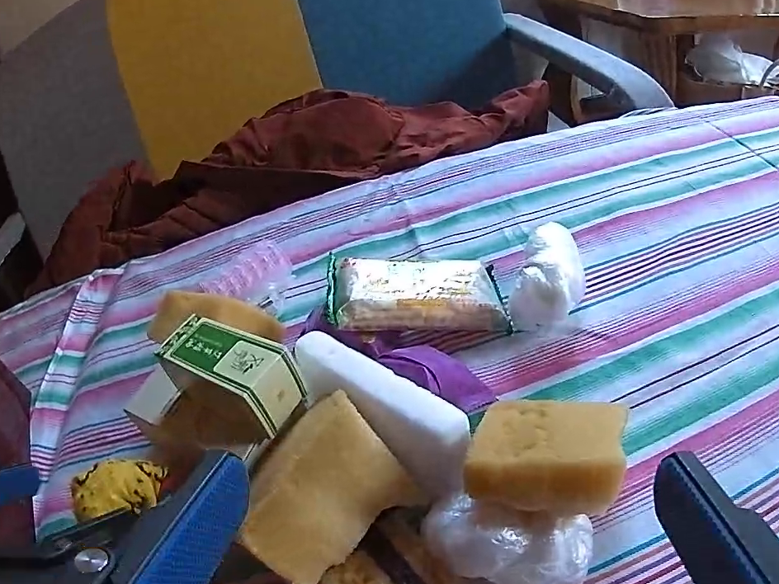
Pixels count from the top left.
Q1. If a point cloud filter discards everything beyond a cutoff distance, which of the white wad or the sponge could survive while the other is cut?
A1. the sponge

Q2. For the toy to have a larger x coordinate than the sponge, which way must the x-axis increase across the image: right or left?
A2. left

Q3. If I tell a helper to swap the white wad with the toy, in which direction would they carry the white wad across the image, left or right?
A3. left

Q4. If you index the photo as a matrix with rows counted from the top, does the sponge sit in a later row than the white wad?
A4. yes

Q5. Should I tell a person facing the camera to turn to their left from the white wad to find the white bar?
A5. no

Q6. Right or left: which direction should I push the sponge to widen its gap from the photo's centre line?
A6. right

